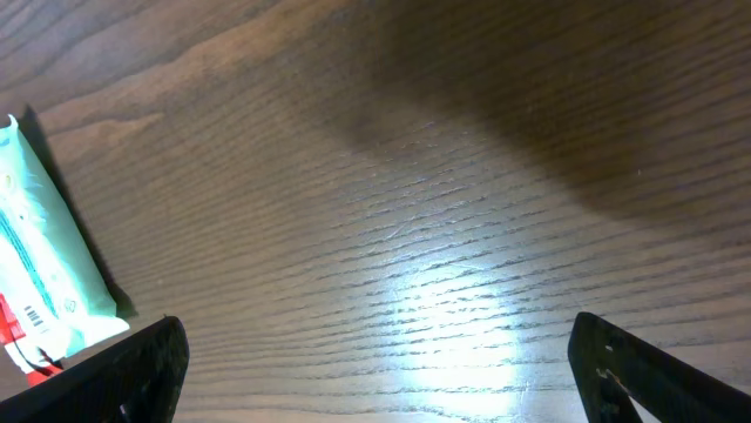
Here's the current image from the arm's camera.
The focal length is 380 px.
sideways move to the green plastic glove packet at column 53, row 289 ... 18.1 cm left
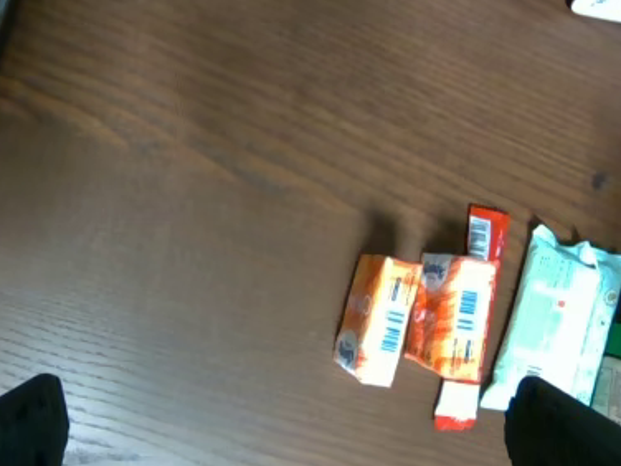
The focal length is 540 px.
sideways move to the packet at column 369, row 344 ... 5.0 cm right
